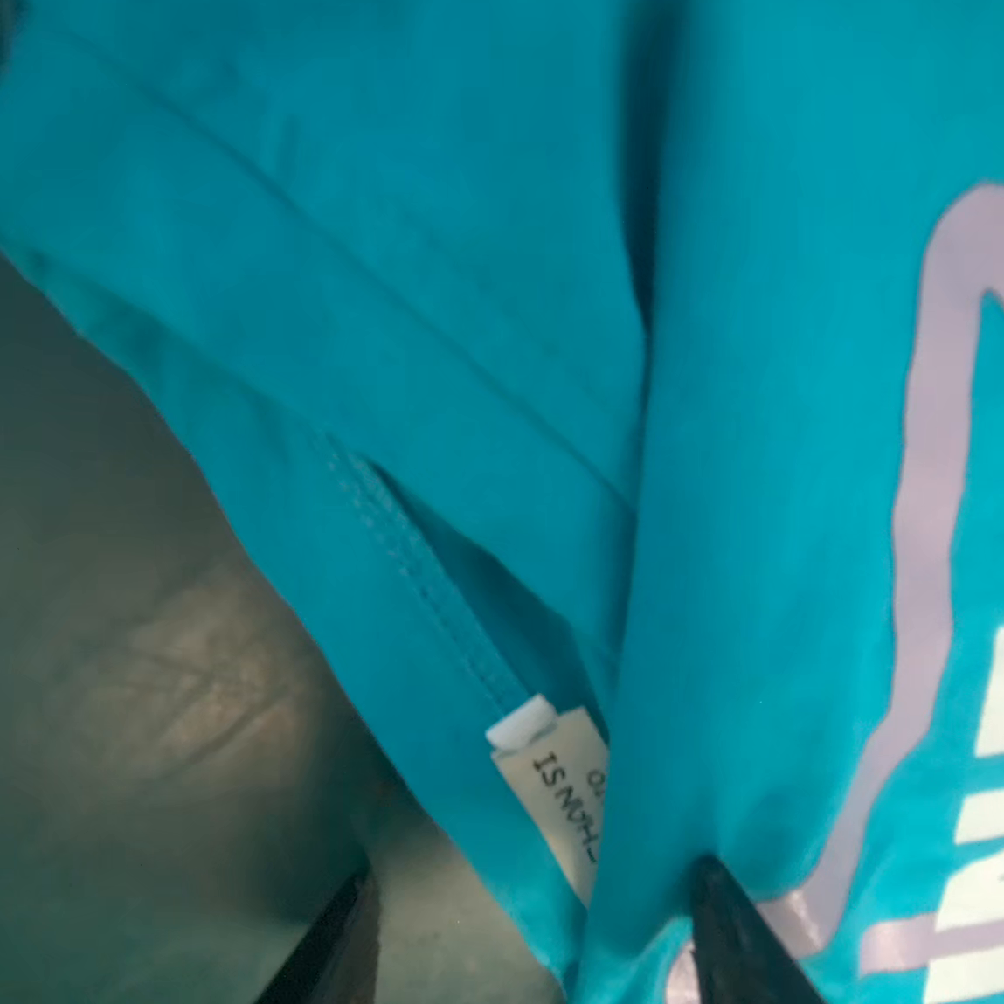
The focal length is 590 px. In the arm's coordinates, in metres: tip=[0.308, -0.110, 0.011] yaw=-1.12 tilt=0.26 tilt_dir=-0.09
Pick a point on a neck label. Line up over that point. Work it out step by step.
Neck label: pixel (550, 792)
Spot straight below the gripper: (533, 861)
Offset right in the image ≈ 0.003 m
Offset up in the image ≈ 0.012 m
Image right, in the arm's axes = (cos(yaw), sin(yaw)) = (cos(-1.12), sin(-1.12)) = (0.436, -0.900)
Image up, in the arm's axes = (-sin(yaw), cos(yaw)) = (0.900, 0.436)
Move = offset right × image right + offset up × image up = 0.003 × (0.436, -0.900) + 0.012 × (0.900, 0.436) = (0.012, 0.003) m
New position = tip + move = (0.308, -0.110) + (0.012, 0.003) = (0.320, -0.107) m
Distance to move = √(0.012² + 0.003²) = 0.012 m
Lined up already (within 0.02 m)? 0.012 < 0.02, so yes
